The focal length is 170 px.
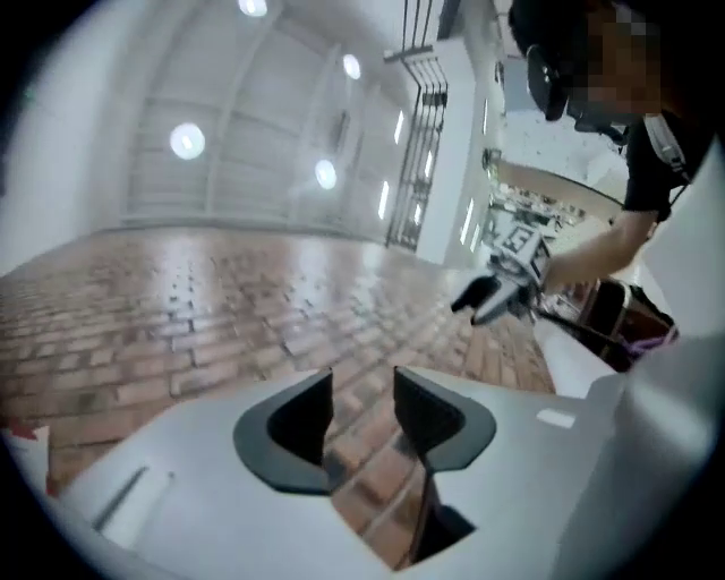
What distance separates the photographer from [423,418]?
6.9 cm

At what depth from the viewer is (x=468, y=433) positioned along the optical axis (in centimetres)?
3.7

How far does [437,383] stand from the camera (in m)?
0.074

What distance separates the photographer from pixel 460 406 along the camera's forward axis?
0.171 ft
